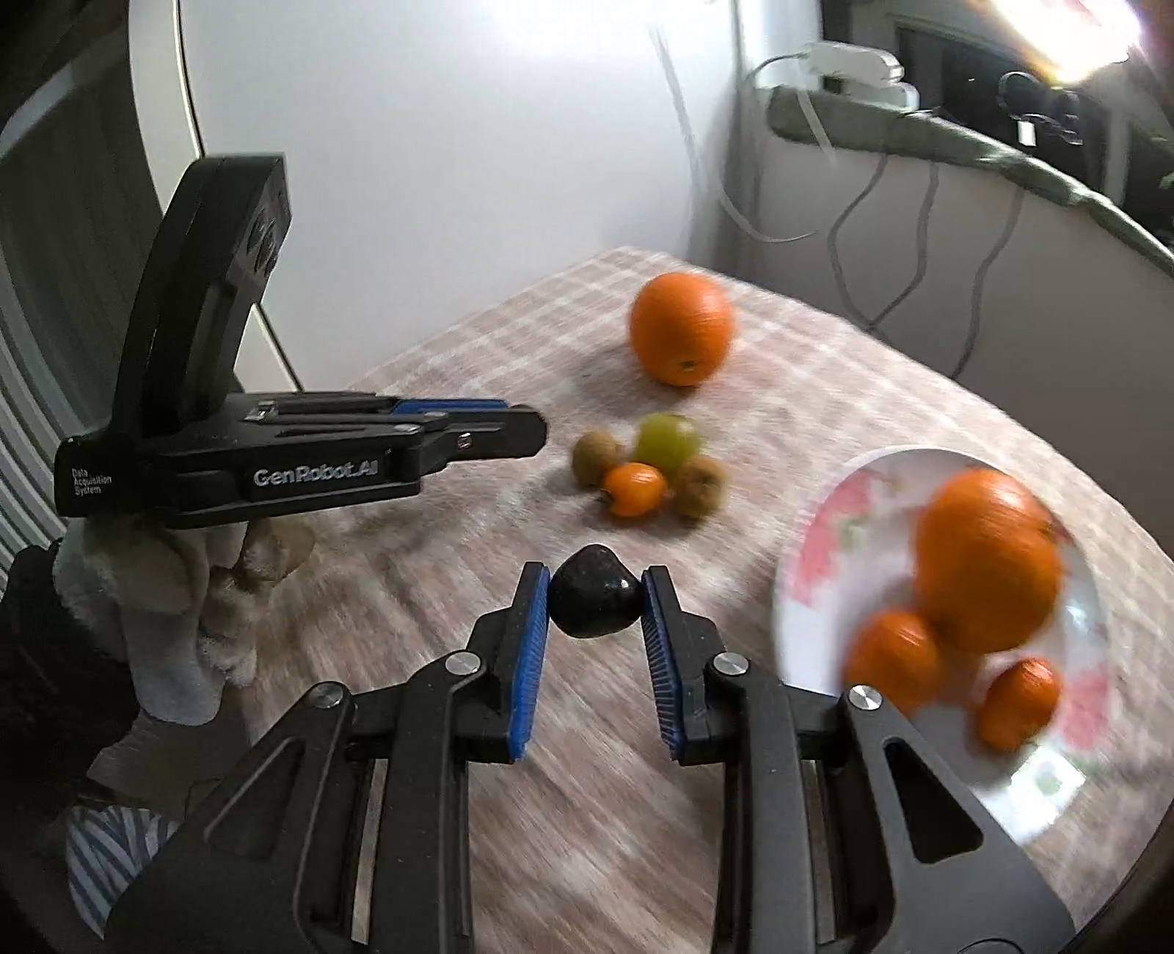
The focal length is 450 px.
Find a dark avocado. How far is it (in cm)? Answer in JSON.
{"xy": [595, 591], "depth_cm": 11.3}
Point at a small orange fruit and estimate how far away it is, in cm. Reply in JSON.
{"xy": [635, 490], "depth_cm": 19.3}
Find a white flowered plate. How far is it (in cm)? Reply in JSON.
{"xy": [844, 514], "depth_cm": 15.8}
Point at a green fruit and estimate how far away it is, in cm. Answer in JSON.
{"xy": [666, 442], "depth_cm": 20.6}
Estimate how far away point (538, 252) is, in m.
0.41
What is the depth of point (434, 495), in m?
0.22
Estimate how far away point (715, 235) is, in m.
0.57
